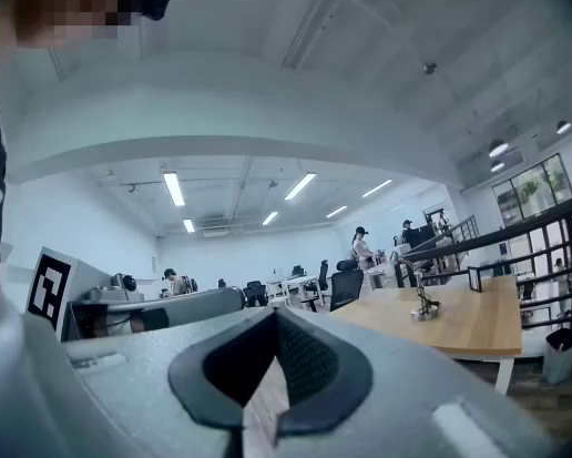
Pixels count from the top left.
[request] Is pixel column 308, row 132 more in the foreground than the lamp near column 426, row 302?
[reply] No.
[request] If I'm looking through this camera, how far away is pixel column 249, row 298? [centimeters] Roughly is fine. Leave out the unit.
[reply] 351
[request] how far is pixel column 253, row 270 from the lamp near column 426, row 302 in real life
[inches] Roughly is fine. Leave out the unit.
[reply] 217
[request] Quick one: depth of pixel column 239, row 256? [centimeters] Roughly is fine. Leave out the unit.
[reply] 572
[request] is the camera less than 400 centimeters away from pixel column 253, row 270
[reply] No.
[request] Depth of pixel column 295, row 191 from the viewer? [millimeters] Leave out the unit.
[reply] 3768
